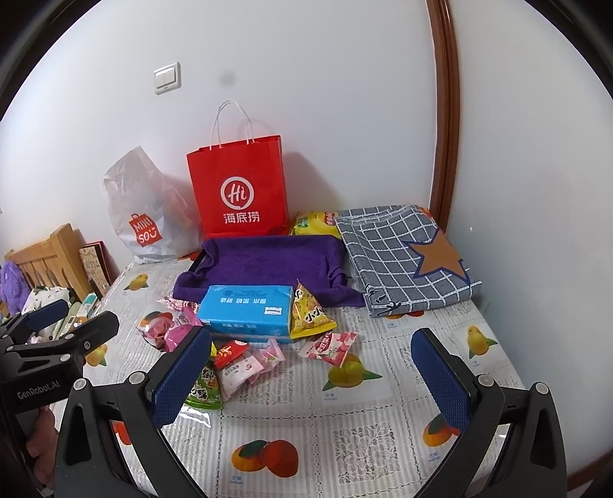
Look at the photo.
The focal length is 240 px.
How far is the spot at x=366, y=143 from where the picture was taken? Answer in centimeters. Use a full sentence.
The spot at x=366, y=143 sits 58.9 cm from the camera.
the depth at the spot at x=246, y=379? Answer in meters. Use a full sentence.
From the lens, the spot at x=246, y=379 is about 0.280 m away.
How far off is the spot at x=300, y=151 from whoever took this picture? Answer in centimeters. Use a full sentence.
The z-distance from the camera to the spot at x=300, y=151 is 59.5 cm.
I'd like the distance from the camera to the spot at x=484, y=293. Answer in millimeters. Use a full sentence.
The range from the camera to the spot at x=484, y=293 is 494 mm.
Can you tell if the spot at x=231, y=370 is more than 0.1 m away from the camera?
yep
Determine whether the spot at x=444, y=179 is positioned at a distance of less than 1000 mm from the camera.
yep
